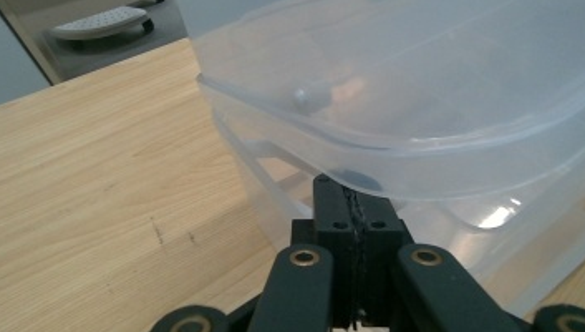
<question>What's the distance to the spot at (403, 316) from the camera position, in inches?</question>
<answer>3 in</answer>
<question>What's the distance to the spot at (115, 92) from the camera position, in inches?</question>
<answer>16 in</answer>
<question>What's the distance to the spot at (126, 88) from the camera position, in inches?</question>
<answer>16 in</answer>
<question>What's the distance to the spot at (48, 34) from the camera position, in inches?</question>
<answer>73 in</answer>
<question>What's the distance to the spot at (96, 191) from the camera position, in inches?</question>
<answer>12 in</answer>
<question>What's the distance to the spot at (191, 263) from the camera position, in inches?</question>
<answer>10 in</answer>
